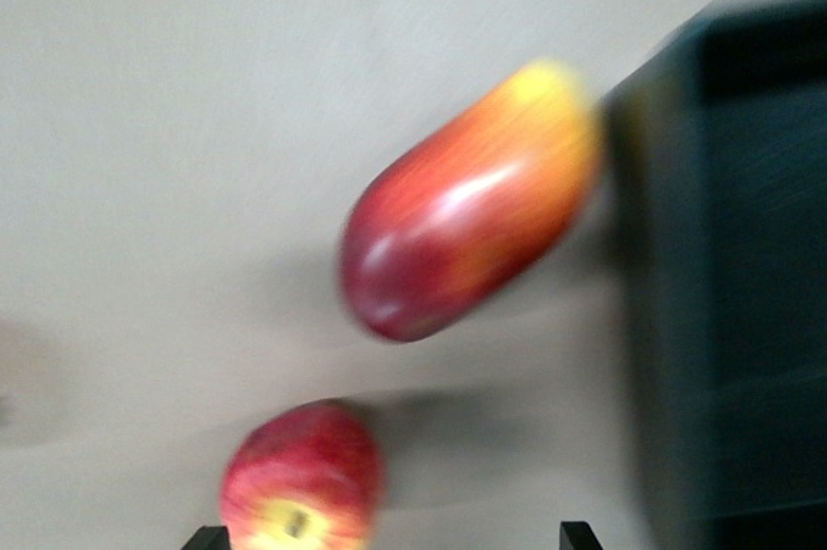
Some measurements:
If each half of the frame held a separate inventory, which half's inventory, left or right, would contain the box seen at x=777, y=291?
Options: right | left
right
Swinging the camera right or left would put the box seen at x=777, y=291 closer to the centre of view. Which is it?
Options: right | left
right
